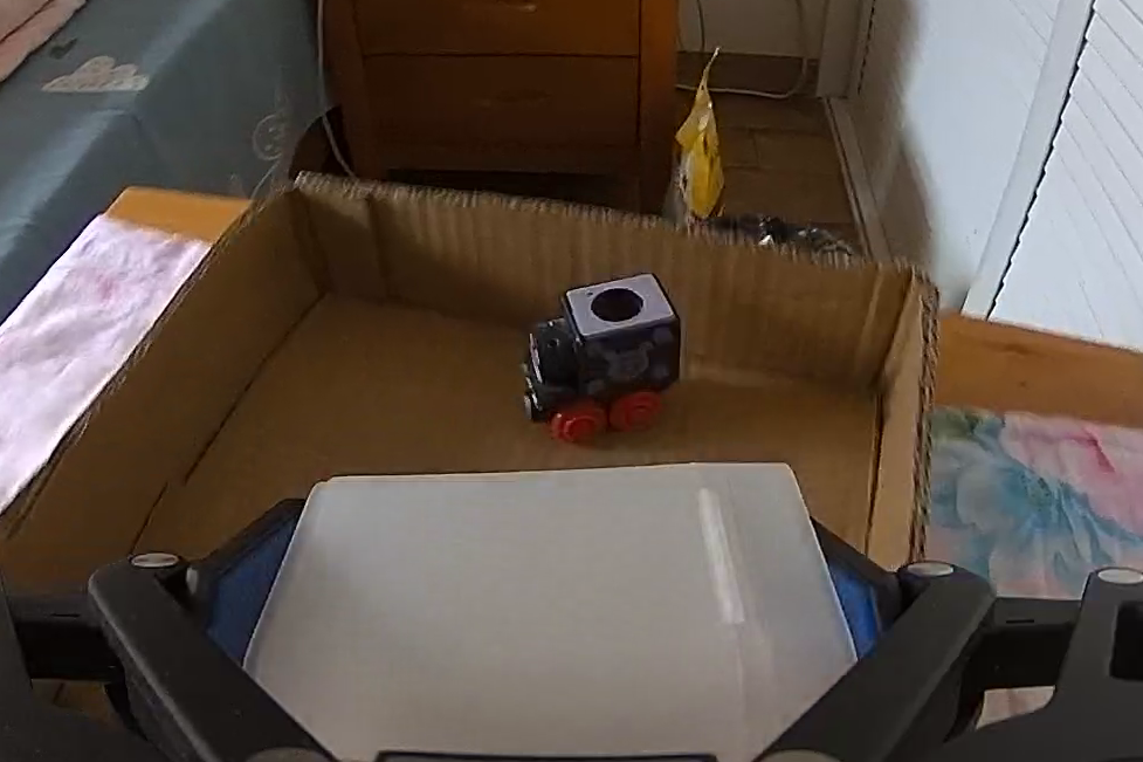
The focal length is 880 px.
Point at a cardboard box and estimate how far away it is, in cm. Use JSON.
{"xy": [351, 330], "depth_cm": 35.8}
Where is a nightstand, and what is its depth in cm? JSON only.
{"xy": [501, 13], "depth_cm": 106.0}
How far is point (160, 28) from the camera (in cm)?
84.0
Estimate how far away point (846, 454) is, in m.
0.300
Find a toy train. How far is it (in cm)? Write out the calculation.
Pixel: (598, 366)
Opposite edges: (525, 377), (680, 343)
Size in pixels = sqrt((680 - 525)^2 + (377 - 343)^2) = 159 px
Real size ≈ 5.3 cm
Distance from the camera = focal length * real size / size in pixels = 880 * 5.3 / 159 = 29.3 cm
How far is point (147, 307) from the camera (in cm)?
39.7
